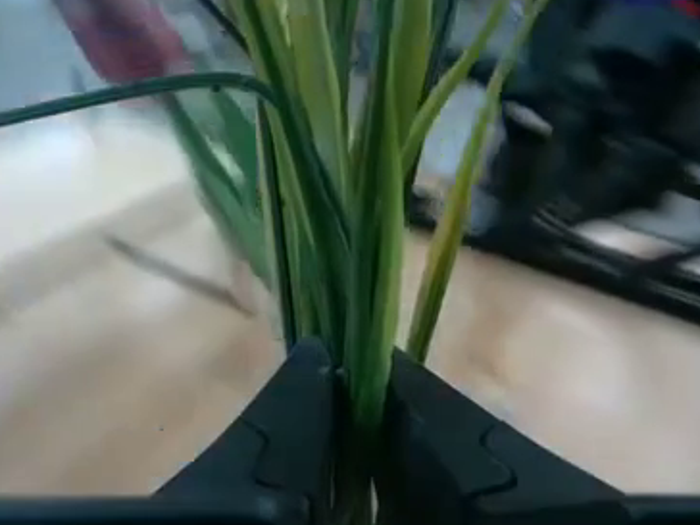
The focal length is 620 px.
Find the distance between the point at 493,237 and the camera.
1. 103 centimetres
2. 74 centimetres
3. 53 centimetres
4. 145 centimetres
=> 2. 74 centimetres
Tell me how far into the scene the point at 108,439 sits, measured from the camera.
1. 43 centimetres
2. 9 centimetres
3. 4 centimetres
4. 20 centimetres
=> 1. 43 centimetres
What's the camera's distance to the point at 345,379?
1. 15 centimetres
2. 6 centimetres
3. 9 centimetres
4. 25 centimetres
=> 3. 9 centimetres
